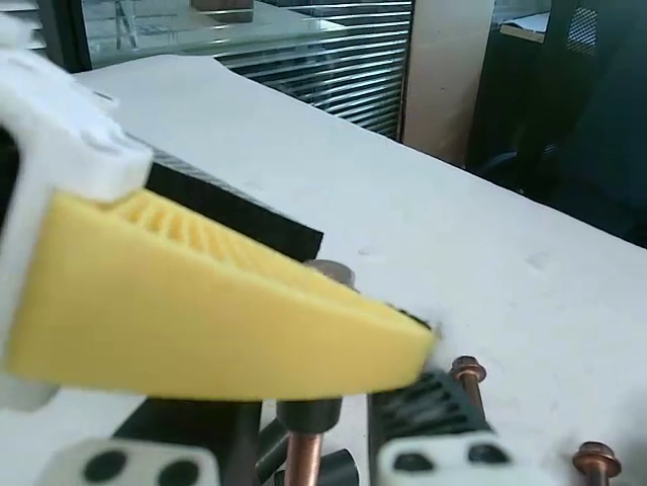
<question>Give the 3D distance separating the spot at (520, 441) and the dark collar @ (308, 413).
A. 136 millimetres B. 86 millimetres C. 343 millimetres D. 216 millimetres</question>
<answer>D.</answer>
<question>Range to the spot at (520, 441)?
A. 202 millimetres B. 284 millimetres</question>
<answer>B.</answer>
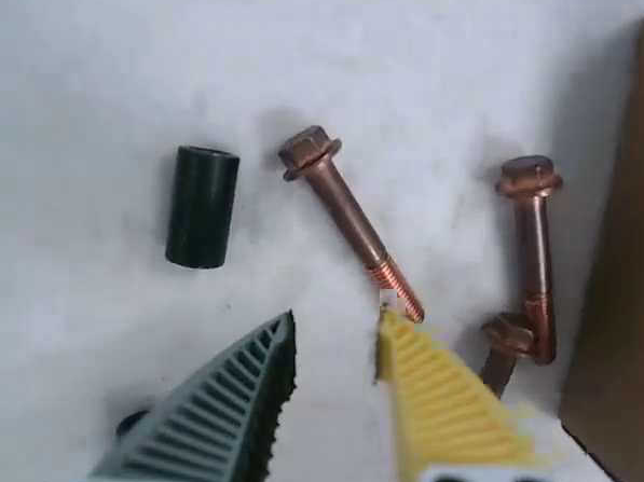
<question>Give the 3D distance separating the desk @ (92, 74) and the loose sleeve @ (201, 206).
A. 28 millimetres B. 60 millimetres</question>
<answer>B.</answer>
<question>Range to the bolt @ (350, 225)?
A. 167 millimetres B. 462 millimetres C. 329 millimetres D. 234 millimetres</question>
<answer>A.</answer>
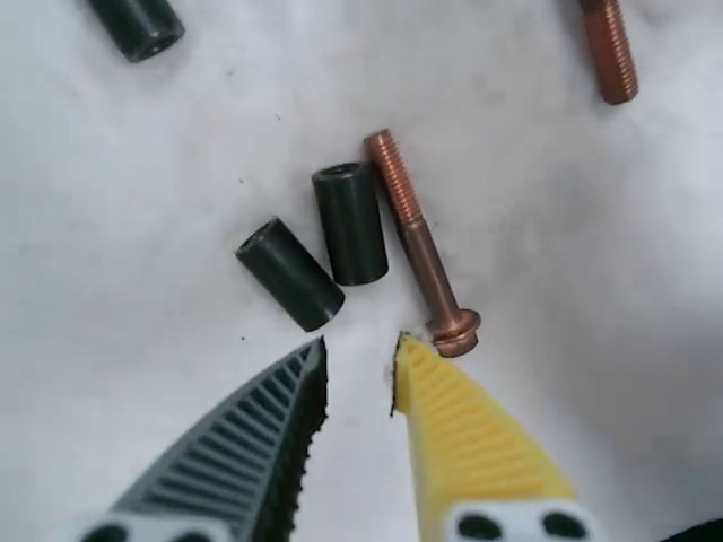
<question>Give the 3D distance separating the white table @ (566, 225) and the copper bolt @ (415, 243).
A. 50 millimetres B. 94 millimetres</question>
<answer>A.</answer>
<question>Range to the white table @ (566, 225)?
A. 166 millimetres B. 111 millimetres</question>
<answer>A.</answer>
